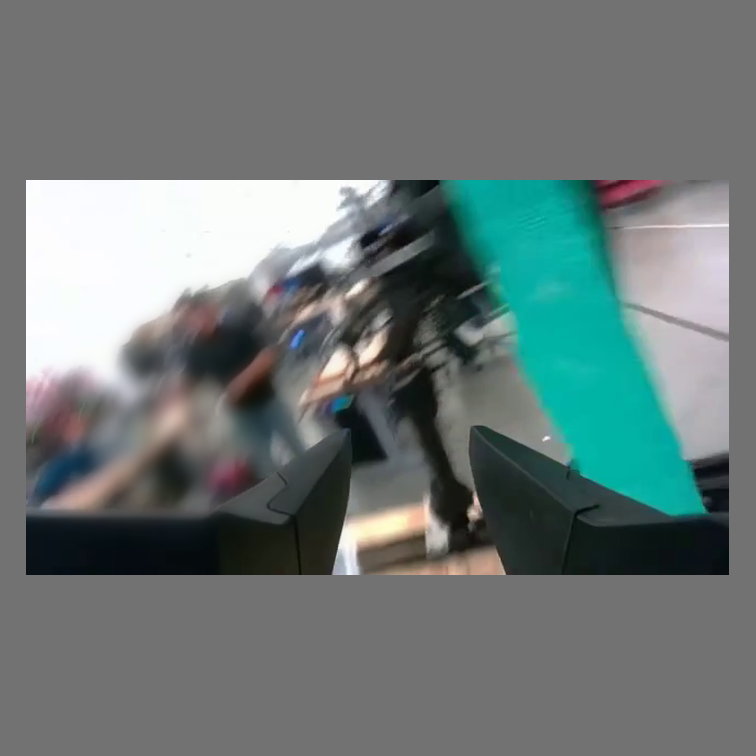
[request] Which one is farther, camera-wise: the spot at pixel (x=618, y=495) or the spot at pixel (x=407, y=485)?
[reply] The spot at pixel (x=407, y=485) is farther.
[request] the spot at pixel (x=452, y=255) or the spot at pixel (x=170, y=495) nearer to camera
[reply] The spot at pixel (x=452, y=255) is nearer.
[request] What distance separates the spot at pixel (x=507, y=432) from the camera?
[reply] 233 cm from the camera.
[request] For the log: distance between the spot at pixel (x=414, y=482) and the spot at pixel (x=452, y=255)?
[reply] Around 208 cm.
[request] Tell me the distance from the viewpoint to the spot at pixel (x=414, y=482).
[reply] Approximately 220 cm.
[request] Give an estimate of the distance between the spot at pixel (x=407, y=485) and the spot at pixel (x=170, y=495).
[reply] They're about 165 cm apart.
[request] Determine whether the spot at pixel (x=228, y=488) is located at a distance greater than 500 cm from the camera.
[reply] no
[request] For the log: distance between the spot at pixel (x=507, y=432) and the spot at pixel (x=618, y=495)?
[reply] It comes to 242 cm.
